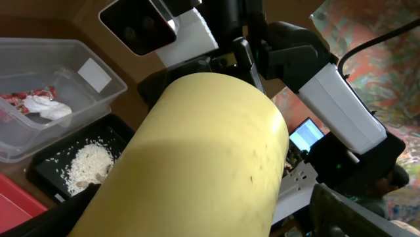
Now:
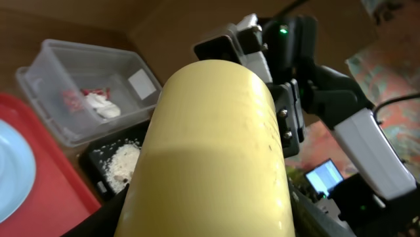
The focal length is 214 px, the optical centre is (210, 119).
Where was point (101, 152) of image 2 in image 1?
[55, 160]
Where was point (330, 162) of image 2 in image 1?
[309, 120]
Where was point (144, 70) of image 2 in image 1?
[93, 58]
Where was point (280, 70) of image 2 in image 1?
[227, 33]
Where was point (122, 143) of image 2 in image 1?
[81, 144]
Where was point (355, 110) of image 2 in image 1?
[318, 67]
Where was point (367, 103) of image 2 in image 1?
[330, 57]
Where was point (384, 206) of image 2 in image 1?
[358, 160]
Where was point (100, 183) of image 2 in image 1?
[57, 195]
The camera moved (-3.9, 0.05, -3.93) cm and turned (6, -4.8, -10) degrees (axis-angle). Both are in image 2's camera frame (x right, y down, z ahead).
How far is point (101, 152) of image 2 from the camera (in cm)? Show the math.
Match in image 1: (55, 160)
Lens distortion: small
With the camera's turn undone = (55, 160) rotated by (-6, 4.8, 10) degrees = (72, 155)
Parallax in x = 72 - 101 = -29 px
Pixels from centre = 72 - 210 = -138 px
Depth = (focal length · move right - pixels from centre · move ahead) / parallax = (214 · (-3.9) - (-138) · (-3.93)) / (-29) = (-834.6 - 542.34) / (-29) = -1376.94 / (-29) = 47.5 cm
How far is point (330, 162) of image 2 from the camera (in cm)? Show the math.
Match in image 1: (309, 120)
Lens distortion: small
With the camera's turn undone = (309, 120) rotated by (-6, 4.8, 10) degrees = (329, 163)
Parallax in x = 329 - 330 = -1 px, too small to triangulate
Estimated depth ≈ 209.8 cm
